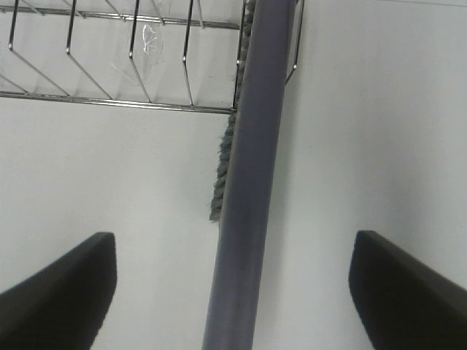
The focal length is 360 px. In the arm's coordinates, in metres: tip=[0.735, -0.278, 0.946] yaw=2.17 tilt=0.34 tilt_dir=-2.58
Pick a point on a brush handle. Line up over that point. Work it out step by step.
Brush handle: at (244, 219)
Where the gripper would land: (226, 203)
Gap right in the picture ≈ 0.012 m
Gap up in the picture ≈ -0.008 m
Picture right, in the arm's axes = (cos(yaw), sin(yaw)) = (cos(2.17), sin(2.17)) = (-0.564, 0.826)
Picture up, in the arm's axes = (-sin(yaw), cos(yaw)) = (-0.826, -0.564)
Move = gap right × picture right + gap up × picture up = 0.012 × (-0.564, 0.826) + (-0.008) × (-0.826, -0.564) = (0.000, 0.014) m
Target = tip + move = (0.735, -0.278) + (0.000, 0.014) = (0.735, -0.264) m
Distance to move = √(0.000² + 0.014²) = 0.014 m
Lined up already (within 0.02 m)? 0.014 < 0.02, so yes
